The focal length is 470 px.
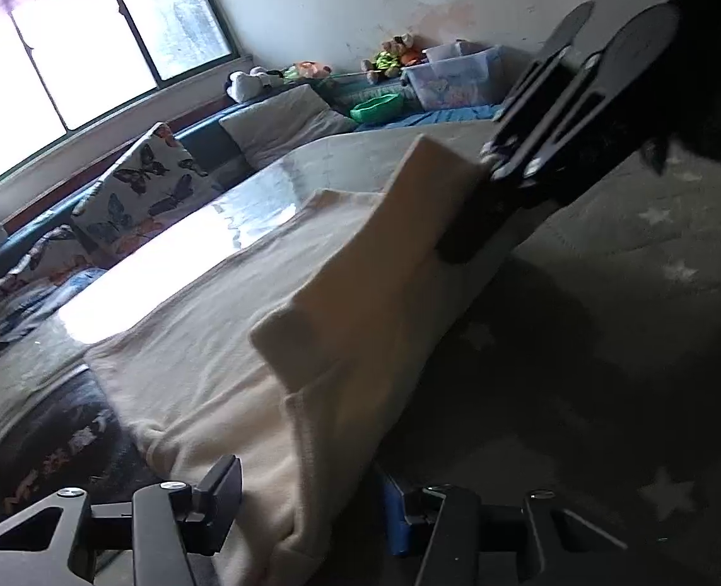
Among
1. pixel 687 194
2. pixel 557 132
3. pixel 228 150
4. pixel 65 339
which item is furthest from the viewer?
pixel 228 150

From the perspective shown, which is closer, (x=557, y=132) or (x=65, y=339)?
(x=557, y=132)

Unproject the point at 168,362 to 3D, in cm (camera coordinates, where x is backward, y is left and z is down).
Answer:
(-29.8, 13.0, 4.6)

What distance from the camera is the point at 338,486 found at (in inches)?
5.96

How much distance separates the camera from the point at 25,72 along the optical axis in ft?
6.66

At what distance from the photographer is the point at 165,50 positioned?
104.42 inches

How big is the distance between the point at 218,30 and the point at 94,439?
3391 millimetres

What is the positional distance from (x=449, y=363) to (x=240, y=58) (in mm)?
3339

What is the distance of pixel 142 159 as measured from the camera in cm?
183.6

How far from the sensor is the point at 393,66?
87.66 inches

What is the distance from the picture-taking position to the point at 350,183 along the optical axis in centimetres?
51.4

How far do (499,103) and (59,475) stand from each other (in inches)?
82.09

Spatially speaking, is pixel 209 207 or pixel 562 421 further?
pixel 209 207

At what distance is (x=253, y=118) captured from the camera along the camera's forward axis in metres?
2.19

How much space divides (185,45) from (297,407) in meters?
3.32

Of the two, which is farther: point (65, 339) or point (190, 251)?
point (190, 251)

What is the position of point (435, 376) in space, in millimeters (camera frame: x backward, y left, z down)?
(-213, -35, 38)

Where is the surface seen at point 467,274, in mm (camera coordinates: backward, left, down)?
(-212, -49, -9)

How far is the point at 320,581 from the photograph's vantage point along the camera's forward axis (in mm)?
137

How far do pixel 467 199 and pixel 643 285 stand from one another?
0.11 metres

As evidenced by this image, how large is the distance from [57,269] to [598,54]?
1916 mm

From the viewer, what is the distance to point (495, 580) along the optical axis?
11.6cm

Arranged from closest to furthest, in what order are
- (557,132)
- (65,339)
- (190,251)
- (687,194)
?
(557,132) < (687,194) < (65,339) < (190,251)
